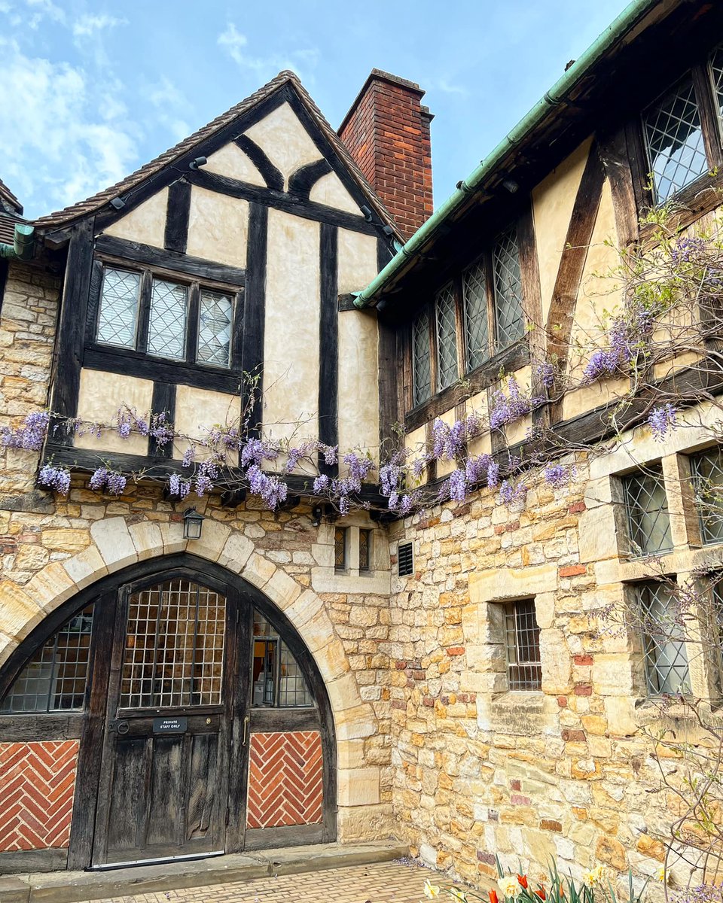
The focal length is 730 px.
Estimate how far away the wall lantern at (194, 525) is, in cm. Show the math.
Edge pixels: (193, 506), (189, 539)
True size ≈ 26.2 cm
Size in pixels = √((193 - 189)² + (539 - 506)²) = 33 px
Depth = focal length · true size / size in pixels = 730 · 26.2 / 33 = 579.6 cm
